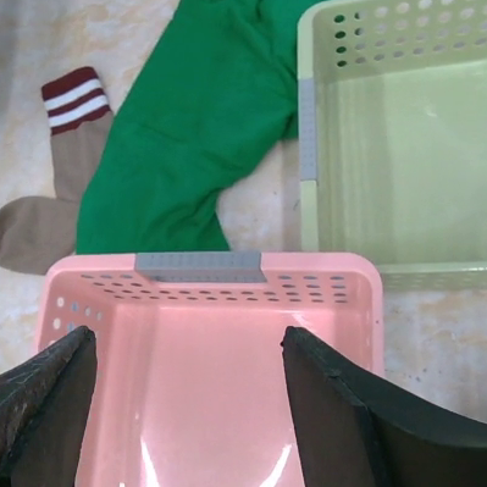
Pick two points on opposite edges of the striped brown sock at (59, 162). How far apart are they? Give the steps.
True size ≈ 21.8 cm
Edges: (18, 271), (94, 73)
Size in the image = √((94 − 18)² + (271 − 73)²) = 212 px
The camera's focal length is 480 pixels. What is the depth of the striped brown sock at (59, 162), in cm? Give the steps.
Depth = focal length × true size ÷ size in the image = 480 × 21.8 ÷ 212 = 49.4 cm
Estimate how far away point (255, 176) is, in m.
0.419
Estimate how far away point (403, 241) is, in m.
0.362
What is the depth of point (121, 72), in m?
0.502
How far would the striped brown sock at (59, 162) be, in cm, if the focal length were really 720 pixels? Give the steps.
Depth = focal length × true size ÷ size in the image = 720 × 21.8 ÷ 212 = 74.0 cm
